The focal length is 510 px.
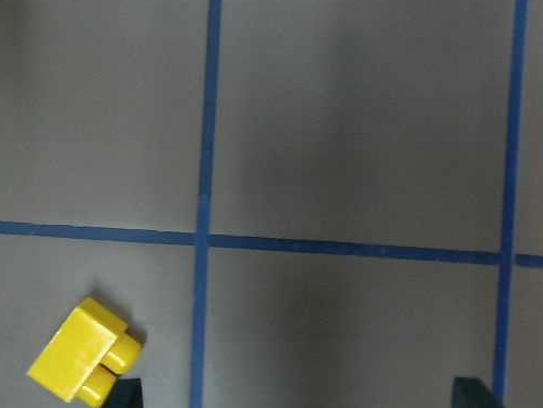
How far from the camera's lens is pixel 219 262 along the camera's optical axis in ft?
1.280

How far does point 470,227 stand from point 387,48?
0.153m

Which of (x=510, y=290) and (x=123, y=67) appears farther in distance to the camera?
(x=510, y=290)

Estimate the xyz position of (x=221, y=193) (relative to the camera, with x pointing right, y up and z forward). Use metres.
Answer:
(-0.038, 0.008, 0.387)

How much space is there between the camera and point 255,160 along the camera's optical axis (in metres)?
0.387

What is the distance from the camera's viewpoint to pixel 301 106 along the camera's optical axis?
38.7cm

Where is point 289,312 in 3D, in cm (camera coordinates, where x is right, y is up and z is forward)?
(1.4, -8.5, 39.5)

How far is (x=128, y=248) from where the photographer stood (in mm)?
386

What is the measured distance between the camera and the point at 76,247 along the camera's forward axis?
38.4cm

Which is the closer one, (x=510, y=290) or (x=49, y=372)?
(x=49, y=372)

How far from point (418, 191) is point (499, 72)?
111 millimetres

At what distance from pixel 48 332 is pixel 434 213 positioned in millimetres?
313

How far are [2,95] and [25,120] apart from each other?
0.98 inches

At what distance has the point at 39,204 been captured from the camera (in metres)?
0.381

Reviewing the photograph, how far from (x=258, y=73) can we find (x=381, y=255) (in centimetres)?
16.9

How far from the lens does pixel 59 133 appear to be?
379 mm

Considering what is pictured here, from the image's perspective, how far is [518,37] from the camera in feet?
1.290

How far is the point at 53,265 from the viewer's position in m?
0.384

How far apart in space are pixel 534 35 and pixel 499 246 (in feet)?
0.541

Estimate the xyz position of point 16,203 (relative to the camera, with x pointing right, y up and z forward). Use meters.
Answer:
(-0.193, 0.000, 0.380)
